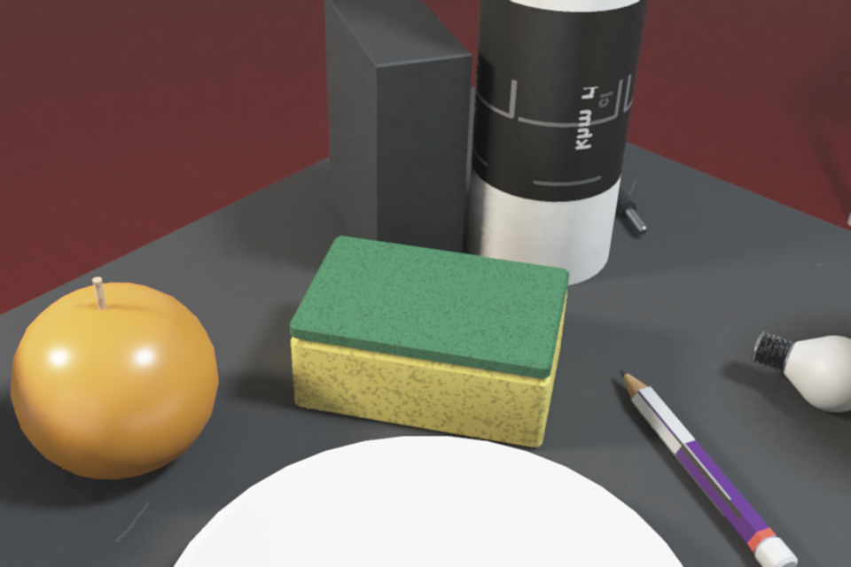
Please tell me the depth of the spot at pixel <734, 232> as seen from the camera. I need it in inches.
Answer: ~17.9 inches
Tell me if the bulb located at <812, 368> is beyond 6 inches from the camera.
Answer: yes
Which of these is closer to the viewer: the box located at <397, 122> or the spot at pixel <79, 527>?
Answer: the spot at pixel <79, 527>
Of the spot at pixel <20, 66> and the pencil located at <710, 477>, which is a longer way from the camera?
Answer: the spot at pixel <20, 66>
